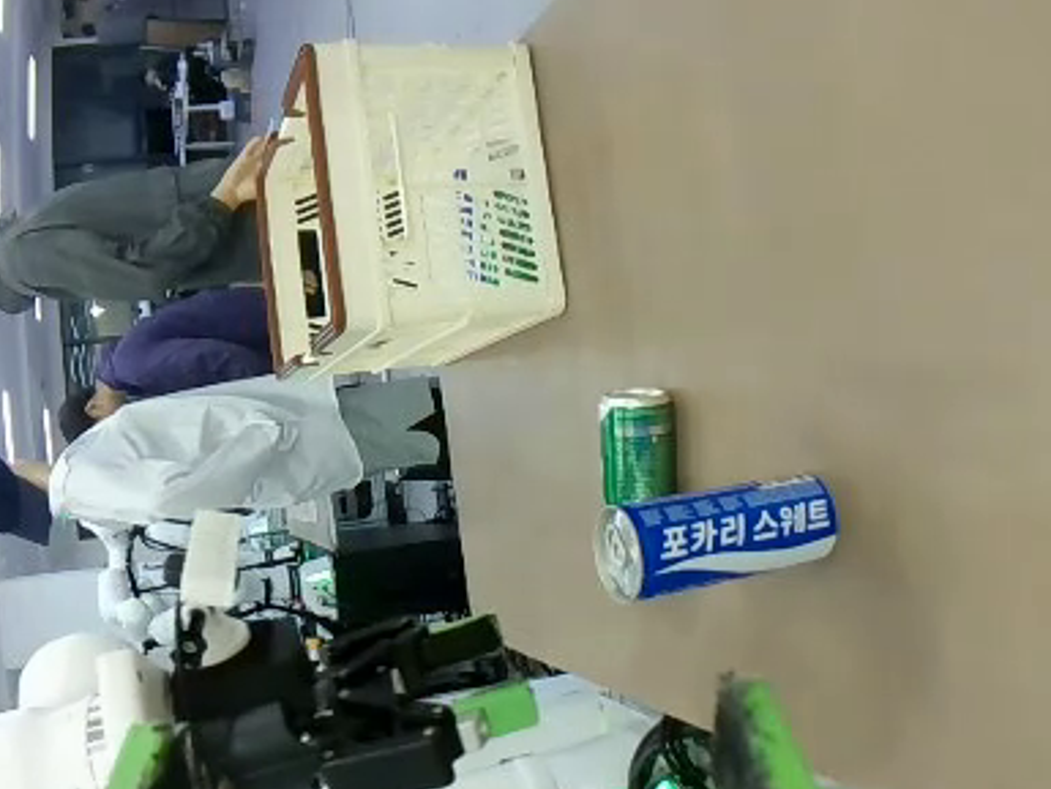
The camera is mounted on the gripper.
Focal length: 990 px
Of the green can at (640,446) and the blue can at (719,533), the more remote from the camera is the green can.
The blue can at (719,533) is approximately 1.9 inches in width.
The real-world distance between the blue can at (719,533) and the basket at (410,197) is approximately 16.6 inches.
